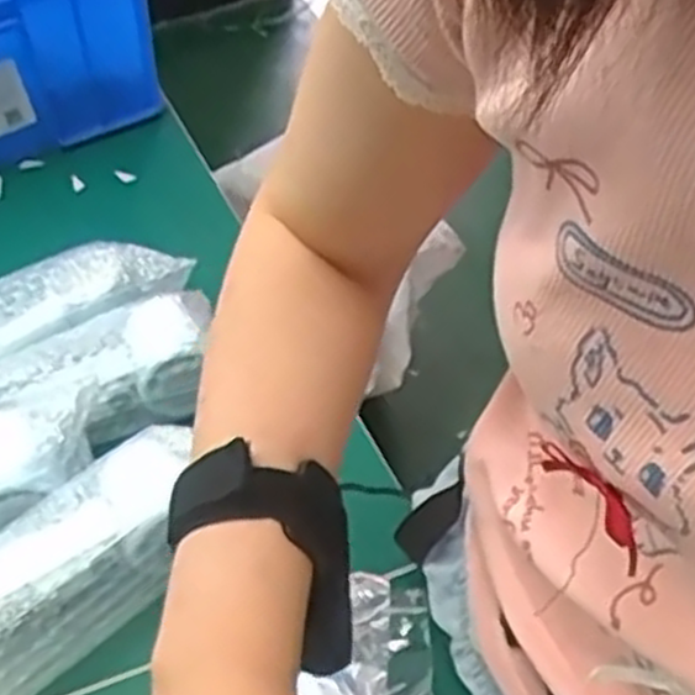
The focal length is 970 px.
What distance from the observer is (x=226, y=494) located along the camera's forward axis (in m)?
0.33

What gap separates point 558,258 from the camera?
0.23m

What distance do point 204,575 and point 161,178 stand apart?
2.053 ft

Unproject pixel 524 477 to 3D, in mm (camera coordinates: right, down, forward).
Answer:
(63, 47, 350)

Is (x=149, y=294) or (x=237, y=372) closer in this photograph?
(x=237, y=372)

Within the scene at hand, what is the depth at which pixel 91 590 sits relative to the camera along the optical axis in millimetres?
484

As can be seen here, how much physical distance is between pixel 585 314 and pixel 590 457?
0.124 feet

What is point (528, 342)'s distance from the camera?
0.26 metres

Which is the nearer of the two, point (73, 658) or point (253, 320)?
point (253, 320)

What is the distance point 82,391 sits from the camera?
1.769 feet

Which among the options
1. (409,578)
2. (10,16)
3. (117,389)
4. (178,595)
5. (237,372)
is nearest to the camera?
(178,595)

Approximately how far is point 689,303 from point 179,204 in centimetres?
75.2

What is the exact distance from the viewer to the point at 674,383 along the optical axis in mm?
223

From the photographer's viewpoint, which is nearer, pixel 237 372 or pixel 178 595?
pixel 178 595

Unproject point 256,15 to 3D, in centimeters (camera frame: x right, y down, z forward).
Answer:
(-24.0, -85.0, 258.4)

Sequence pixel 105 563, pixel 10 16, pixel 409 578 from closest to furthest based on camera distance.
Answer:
pixel 105 563 < pixel 409 578 < pixel 10 16

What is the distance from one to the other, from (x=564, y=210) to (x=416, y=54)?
7.2 cm

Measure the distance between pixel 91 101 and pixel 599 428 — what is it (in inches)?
27.63

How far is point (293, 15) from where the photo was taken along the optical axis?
271.3cm

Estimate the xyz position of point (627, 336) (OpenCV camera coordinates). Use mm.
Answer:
(63, -2, 229)

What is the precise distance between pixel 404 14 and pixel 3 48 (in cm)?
58.9

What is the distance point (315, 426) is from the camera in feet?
1.20

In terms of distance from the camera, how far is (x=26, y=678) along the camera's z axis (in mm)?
468
